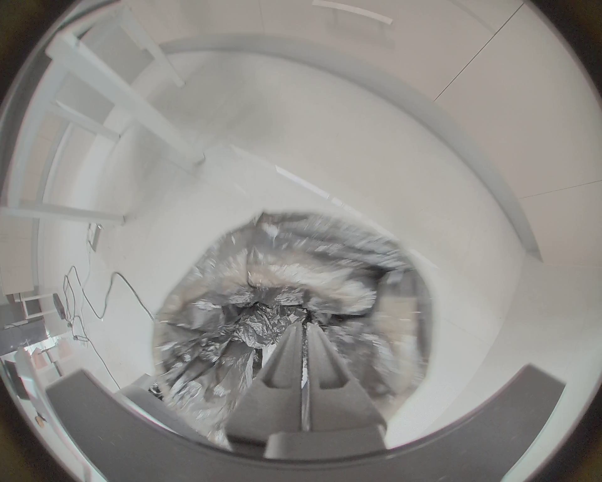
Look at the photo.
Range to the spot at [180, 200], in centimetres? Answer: The spot at [180, 200] sits about 33.4 cm away.
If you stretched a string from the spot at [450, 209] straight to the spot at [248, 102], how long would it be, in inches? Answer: Looks like 24.1 in.
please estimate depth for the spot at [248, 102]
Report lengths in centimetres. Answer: Roughly 33.8 cm.
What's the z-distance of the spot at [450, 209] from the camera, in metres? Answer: Roughly 0.336 m.
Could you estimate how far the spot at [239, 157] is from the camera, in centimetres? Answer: Depth: 33.6 cm.
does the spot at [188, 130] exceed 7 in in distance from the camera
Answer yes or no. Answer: yes
